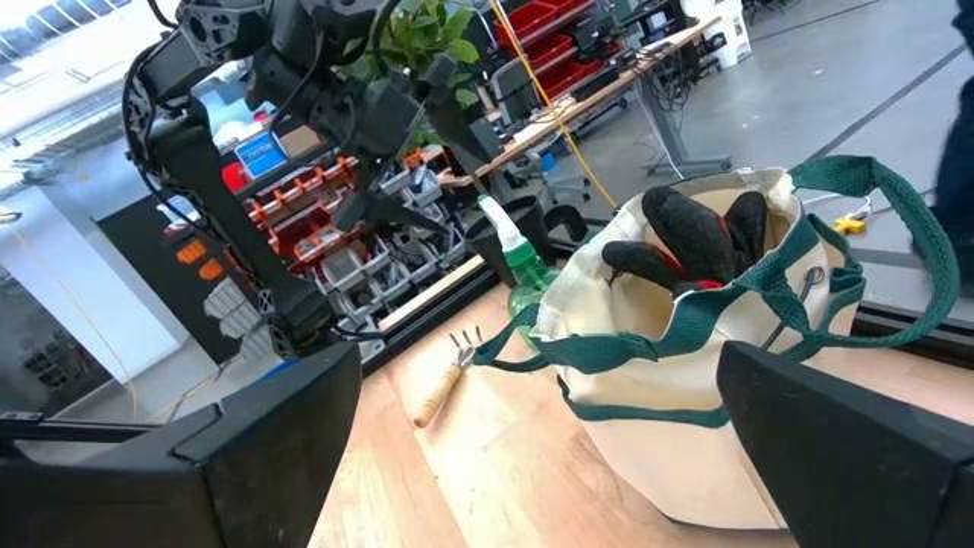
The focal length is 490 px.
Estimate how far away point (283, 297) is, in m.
0.653
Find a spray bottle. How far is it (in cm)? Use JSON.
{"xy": [536, 274], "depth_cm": 51.9}
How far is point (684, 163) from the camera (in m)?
3.160
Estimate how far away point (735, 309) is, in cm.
22.7
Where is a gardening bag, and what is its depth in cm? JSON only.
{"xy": [630, 343], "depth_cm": 22.0}
